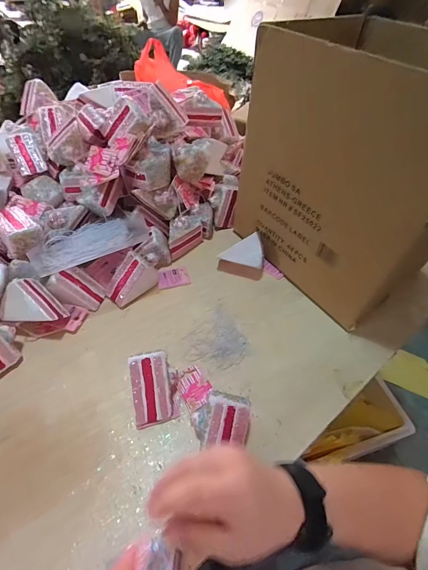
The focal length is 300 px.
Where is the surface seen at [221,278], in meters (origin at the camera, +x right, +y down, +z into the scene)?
(0.014, -0.013, 0.582)

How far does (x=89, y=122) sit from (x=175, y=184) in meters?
0.20

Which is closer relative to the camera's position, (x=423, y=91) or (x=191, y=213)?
(x=423, y=91)

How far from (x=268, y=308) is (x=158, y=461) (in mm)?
294

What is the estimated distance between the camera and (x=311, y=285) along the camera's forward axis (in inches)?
21.94

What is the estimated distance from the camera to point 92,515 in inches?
13.33

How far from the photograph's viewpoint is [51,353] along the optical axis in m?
0.46

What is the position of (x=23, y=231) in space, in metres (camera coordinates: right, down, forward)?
(-0.305, -0.085, 0.479)

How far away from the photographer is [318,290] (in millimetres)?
555

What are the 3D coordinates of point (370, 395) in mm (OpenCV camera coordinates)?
(522, 367, 1001)

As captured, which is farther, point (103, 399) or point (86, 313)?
point (86, 313)

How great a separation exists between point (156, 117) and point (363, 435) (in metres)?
0.95

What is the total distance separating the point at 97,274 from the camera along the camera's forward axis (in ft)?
1.79

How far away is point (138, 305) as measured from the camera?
52.7 cm

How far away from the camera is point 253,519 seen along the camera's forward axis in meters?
0.22

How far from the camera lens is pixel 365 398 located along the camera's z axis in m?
1.00

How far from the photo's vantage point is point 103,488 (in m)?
0.36

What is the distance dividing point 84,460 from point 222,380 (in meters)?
0.20

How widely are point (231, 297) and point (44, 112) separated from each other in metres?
0.54

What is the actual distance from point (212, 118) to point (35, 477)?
0.75 metres

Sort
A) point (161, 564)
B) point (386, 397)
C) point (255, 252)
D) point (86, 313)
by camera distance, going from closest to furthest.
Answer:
point (161, 564)
point (86, 313)
point (255, 252)
point (386, 397)

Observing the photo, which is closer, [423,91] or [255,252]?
[423,91]

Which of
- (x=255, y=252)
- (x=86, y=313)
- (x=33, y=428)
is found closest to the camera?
(x=33, y=428)
